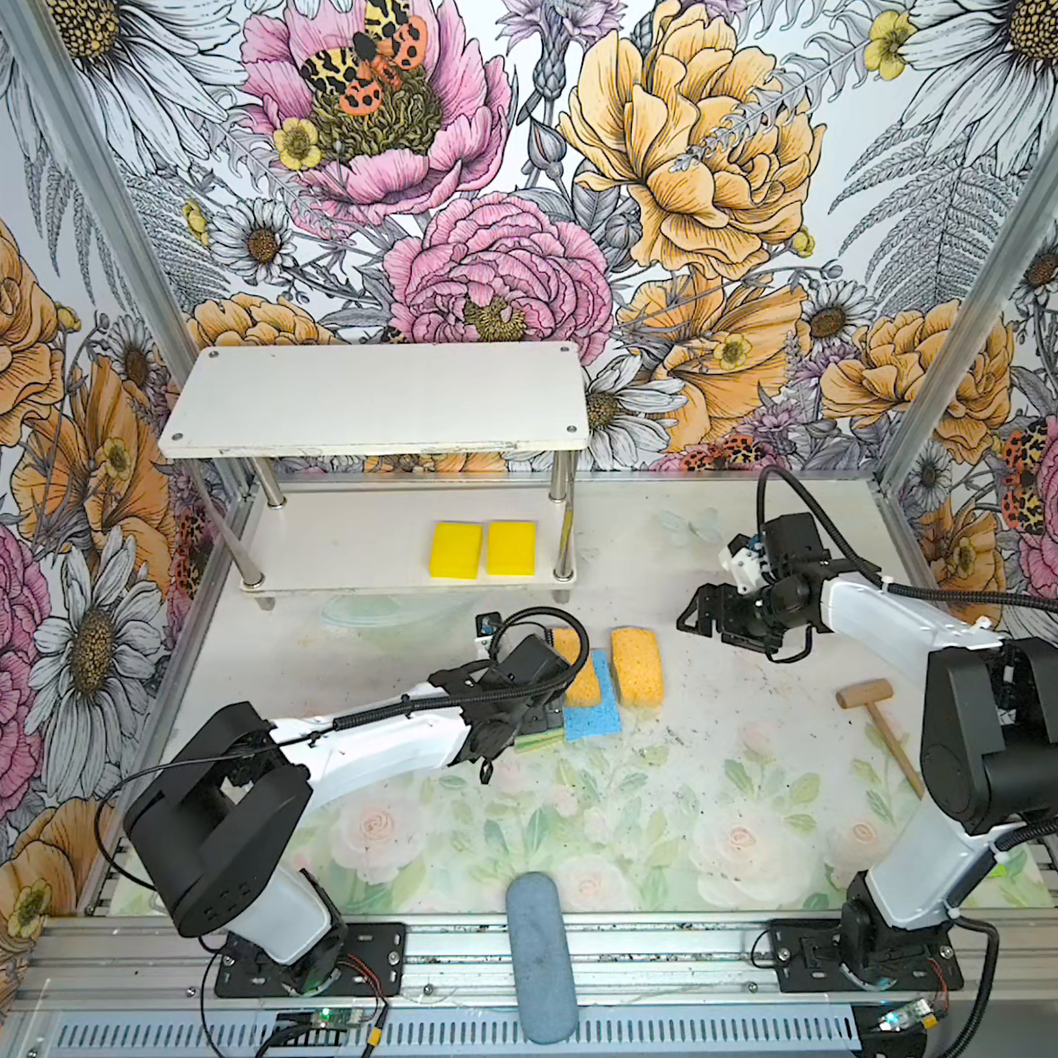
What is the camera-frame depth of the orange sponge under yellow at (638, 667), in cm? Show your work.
Physical size ≈ 12.6 cm
Edges: (633, 624), (642, 710)
Size in pixels = √((642 - 633)² + (710 - 624)²) = 86 px
Focal length ≈ 680 px
Depth = focal length · physical size / size in pixels = 680 · 12.6 / 86 = 99.6 cm
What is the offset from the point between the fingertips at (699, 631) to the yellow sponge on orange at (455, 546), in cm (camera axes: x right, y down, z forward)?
-35.3, -11.9, 8.6
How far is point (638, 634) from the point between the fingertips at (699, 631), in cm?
9.0
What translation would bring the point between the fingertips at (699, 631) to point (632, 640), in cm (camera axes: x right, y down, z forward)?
-9.0, 1.8, 3.5
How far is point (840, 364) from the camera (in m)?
1.118
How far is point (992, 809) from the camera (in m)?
0.487
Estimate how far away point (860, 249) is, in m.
0.969
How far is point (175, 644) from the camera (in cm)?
107.2
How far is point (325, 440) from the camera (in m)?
0.794
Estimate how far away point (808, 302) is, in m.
1.028
